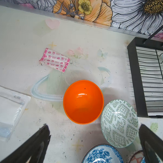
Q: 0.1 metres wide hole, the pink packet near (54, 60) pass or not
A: Yes
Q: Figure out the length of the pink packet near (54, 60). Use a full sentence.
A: Along its longest axis, the pink packet near (54, 60) measures 0.089 metres.
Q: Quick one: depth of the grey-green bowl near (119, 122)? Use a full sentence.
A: The depth at the grey-green bowl near (119, 122) is 0.313 metres.
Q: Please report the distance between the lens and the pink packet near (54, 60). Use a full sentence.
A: The pink packet near (54, 60) lies at roughly 0.324 metres from the camera.
